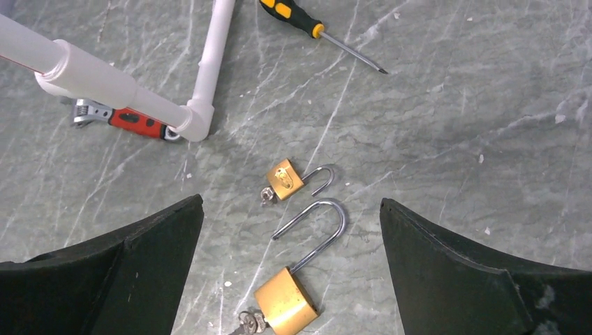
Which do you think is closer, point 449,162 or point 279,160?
point 449,162

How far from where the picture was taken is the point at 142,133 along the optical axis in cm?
41.1

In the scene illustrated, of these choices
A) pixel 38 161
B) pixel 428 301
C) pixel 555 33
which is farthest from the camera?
pixel 38 161

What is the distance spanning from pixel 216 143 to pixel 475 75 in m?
0.301

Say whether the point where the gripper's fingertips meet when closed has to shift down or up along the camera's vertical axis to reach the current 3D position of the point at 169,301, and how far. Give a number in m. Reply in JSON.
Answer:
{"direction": "down", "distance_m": 0.033}

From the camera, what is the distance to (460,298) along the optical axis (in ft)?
0.240

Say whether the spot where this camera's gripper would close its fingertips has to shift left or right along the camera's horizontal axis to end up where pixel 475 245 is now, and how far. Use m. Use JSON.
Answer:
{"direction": "right", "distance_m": 0.056}

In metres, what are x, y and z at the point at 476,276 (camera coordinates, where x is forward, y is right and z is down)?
(0.066, 0.039, 0.024)

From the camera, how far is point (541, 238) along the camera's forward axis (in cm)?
25.6

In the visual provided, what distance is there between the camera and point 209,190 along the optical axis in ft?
1.216

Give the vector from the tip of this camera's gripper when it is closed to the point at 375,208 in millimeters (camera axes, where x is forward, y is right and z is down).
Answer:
(156, 80, 24)

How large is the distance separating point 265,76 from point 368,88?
132 millimetres

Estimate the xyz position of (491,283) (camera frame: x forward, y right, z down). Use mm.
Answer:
(61, 39, 24)

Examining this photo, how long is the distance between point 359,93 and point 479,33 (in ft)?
0.447

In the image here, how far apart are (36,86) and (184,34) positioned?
12.44 inches

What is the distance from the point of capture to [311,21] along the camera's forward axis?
0.360 metres

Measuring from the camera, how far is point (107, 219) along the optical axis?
1.349 ft

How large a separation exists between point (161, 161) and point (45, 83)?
6.81 inches

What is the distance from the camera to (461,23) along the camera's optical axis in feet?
1.053

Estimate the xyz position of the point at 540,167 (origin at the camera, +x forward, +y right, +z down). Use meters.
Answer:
(0.269, 0.214, 0.001)

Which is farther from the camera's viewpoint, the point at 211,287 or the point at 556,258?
the point at 211,287

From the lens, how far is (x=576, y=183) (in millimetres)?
258

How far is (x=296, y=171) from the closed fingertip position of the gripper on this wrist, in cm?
18.7

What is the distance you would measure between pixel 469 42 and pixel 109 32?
0.544m

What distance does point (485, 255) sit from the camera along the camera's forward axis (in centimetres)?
8.0

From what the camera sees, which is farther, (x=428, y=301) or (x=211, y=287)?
(x=211, y=287)

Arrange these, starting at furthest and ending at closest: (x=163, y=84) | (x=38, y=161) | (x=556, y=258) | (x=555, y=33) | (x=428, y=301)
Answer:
(x=38, y=161) → (x=163, y=84) → (x=555, y=33) → (x=556, y=258) → (x=428, y=301)
